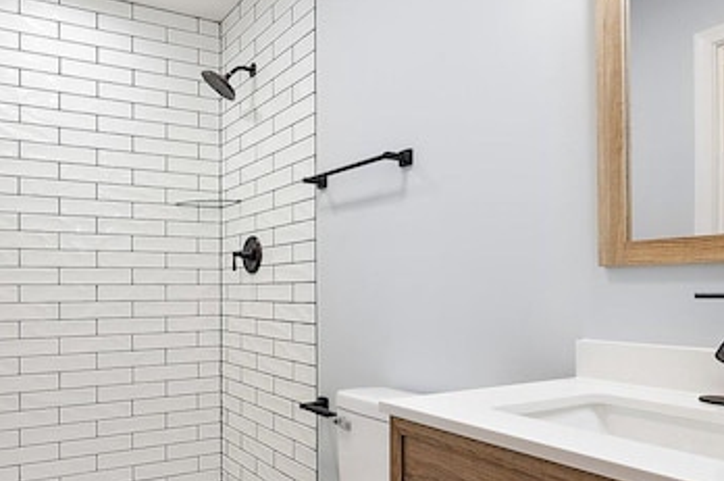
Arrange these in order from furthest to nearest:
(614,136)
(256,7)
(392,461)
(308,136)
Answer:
(256,7)
(308,136)
(614,136)
(392,461)

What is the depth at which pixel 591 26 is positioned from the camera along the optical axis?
1.44 m

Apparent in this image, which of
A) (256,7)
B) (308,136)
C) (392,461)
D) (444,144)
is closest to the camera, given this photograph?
(392,461)

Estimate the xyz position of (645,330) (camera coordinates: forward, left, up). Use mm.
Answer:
(1301, -548, -184)

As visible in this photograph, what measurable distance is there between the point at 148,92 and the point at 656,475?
2786 mm

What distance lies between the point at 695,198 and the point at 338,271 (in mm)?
1164

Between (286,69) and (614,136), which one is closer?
(614,136)

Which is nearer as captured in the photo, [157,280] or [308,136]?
[308,136]

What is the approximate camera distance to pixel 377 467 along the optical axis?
62.7 inches

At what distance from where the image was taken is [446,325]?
1.74 meters

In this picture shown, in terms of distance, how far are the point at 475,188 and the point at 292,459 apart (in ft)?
4.43

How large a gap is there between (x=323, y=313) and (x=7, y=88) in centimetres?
174

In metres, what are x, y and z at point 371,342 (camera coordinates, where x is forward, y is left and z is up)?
(2.00, -0.02, -0.34)

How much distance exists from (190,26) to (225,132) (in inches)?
22.4

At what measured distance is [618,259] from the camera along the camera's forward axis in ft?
4.38

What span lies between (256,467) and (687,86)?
2163mm

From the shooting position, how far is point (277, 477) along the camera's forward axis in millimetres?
2457

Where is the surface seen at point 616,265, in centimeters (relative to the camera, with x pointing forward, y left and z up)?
(134, -51, -6)

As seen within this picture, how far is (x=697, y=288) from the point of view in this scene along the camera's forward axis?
48.6 inches

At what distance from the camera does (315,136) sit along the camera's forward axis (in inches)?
92.3

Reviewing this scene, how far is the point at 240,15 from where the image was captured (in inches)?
118

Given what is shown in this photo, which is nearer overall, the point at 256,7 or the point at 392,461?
the point at 392,461

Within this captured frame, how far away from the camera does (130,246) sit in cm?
280
